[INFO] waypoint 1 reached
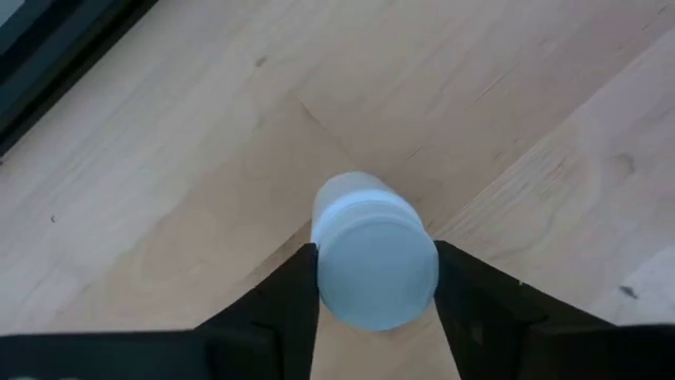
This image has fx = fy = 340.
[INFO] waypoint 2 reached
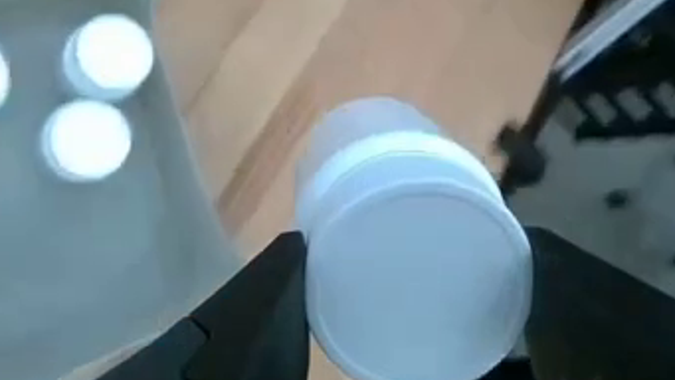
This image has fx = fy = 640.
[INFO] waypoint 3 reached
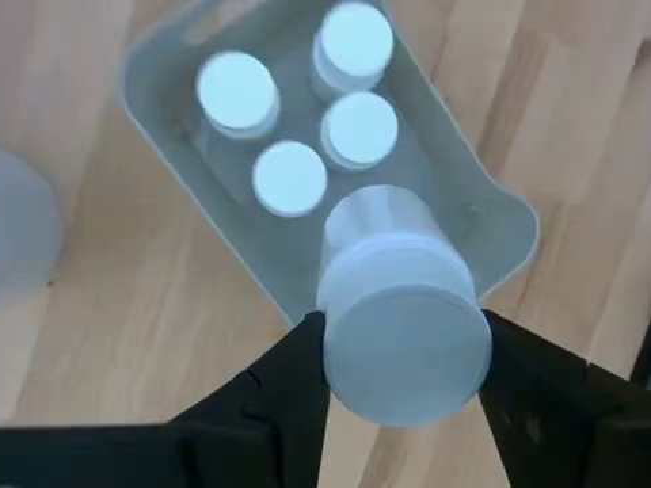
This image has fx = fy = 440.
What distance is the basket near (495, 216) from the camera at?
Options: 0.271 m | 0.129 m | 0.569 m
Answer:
0.271 m
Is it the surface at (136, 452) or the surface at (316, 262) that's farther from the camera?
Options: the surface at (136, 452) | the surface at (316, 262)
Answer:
the surface at (316, 262)
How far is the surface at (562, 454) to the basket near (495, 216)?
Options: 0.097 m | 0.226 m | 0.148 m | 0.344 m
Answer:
0.226 m
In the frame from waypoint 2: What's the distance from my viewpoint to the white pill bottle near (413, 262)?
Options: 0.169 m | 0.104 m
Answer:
0.104 m
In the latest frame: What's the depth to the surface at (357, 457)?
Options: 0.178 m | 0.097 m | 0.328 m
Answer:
0.328 m
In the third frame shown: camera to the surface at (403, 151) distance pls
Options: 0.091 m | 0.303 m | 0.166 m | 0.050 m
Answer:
0.303 m
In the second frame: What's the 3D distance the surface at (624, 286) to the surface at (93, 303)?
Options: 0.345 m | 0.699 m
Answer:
0.345 m
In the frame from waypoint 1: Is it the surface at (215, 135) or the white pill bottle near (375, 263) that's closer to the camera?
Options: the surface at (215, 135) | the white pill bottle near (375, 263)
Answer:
the white pill bottle near (375, 263)
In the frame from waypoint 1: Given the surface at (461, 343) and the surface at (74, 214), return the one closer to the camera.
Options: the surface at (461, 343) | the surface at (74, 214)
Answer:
the surface at (461, 343)
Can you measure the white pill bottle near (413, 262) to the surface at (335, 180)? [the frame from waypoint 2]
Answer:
0.019 m
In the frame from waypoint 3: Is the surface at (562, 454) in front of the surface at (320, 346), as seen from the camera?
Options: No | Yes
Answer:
Yes
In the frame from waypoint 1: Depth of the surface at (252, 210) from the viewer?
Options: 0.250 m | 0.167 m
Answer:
0.167 m
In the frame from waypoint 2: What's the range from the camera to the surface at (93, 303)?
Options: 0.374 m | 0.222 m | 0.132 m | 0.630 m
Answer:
0.374 m
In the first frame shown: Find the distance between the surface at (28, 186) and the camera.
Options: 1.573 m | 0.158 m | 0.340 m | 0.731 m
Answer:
0.158 m
